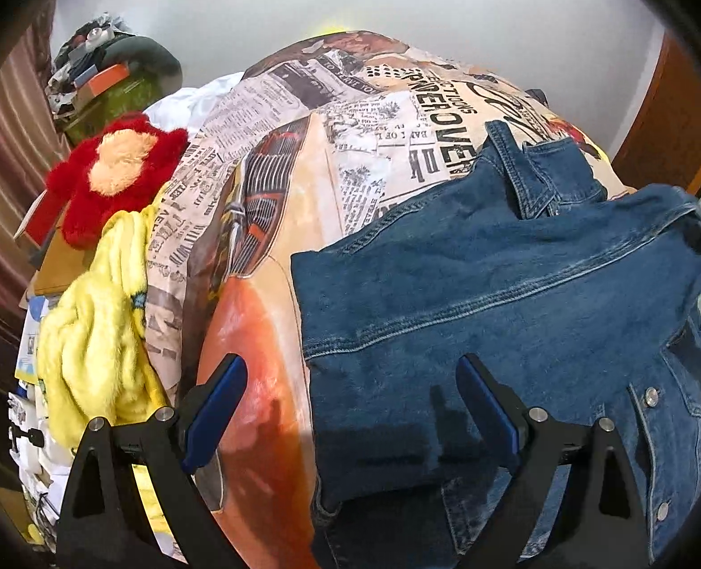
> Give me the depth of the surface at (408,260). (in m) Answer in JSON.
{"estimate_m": 0.214}
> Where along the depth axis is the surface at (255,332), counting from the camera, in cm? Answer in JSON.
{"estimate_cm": 20.9}
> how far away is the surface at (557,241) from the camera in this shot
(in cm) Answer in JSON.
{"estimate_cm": 20.2}
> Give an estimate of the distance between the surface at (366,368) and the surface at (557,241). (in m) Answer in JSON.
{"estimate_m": 0.208}
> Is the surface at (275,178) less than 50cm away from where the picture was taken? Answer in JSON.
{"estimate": true}
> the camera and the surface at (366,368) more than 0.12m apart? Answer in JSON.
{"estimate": true}
